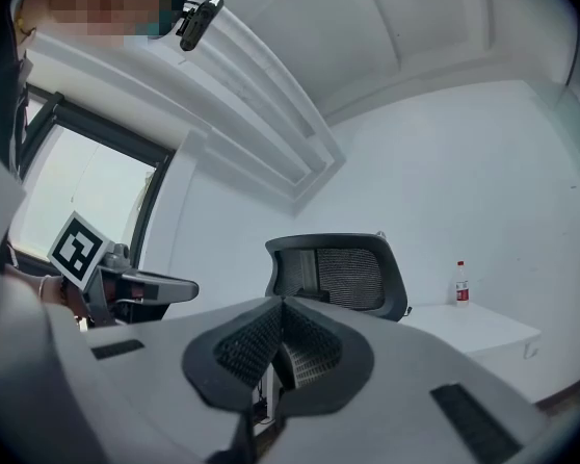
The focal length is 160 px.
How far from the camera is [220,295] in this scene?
0.77 metres

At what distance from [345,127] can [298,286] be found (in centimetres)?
161.1

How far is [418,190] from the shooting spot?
84.9cm

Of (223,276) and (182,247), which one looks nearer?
(182,247)

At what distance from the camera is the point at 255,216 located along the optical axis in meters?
1.07

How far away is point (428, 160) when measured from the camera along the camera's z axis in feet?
2.70

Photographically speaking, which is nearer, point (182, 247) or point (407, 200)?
point (182, 247)

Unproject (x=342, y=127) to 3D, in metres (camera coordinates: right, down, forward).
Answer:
(0.536, -1.049, 1.362)

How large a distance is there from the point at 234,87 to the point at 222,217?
2.463 feet

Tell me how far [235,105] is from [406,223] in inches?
51.02

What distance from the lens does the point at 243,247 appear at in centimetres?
94.9

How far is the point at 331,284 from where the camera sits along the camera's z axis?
0.30 metres

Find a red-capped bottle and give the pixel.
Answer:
(459,282)

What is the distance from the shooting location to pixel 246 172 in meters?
1.04

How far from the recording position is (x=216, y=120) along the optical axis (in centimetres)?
83.6

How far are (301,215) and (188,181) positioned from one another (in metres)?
0.95

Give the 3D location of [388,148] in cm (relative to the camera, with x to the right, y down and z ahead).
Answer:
(77.7, -64.9, 102.8)

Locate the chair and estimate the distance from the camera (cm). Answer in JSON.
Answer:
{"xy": [339, 269], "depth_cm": 29.3}
